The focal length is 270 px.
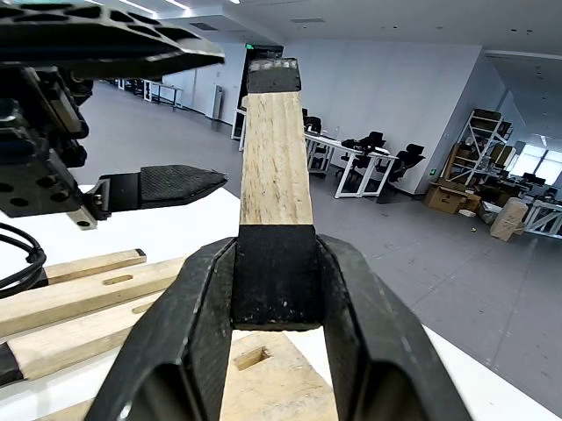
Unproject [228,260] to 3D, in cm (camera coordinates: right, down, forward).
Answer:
(-1.5, 1.0, 8.5)

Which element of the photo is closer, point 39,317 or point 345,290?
point 345,290

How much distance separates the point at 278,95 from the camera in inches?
5.06

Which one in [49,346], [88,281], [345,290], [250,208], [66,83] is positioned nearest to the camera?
[345,290]

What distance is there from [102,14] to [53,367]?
27.0 centimetres

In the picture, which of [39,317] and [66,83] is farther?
[39,317]

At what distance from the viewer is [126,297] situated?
1.052ft

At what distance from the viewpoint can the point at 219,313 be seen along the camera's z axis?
74 millimetres

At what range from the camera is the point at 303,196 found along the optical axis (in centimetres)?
10.5

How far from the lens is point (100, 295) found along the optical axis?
0.992 ft

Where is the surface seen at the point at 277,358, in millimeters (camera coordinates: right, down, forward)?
(0, 132, 271)

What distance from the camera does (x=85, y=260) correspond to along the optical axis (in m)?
0.363

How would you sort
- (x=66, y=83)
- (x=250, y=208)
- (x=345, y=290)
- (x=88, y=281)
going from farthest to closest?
1. (x=88, y=281)
2. (x=66, y=83)
3. (x=250, y=208)
4. (x=345, y=290)

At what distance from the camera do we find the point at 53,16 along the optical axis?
91 millimetres

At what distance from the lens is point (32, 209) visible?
0.148m

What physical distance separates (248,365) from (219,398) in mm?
215

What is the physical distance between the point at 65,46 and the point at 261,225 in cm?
9.6

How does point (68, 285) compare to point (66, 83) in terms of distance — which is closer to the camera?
point (66, 83)

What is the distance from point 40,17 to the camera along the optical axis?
0.090 m

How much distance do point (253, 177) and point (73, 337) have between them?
248 mm

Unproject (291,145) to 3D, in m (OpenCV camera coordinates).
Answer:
(0.006, -0.036, 0.117)

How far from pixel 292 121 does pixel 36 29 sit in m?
0.098

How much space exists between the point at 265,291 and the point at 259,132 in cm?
7.1
